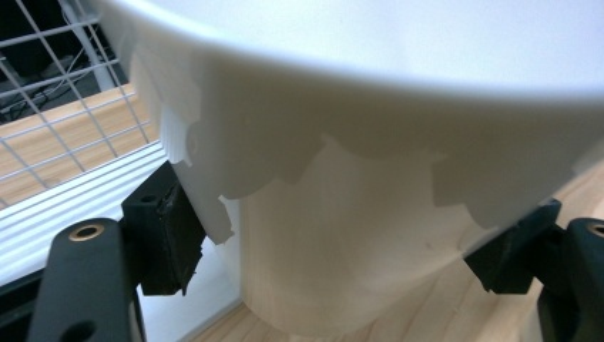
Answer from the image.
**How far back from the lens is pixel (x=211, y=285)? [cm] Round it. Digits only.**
17

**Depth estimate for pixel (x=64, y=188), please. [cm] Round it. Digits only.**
22

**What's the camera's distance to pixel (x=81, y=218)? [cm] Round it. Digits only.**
20

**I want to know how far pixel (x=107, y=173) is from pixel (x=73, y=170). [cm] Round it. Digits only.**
5

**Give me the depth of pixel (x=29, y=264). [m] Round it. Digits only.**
0.18

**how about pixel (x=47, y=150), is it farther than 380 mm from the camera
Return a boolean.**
False

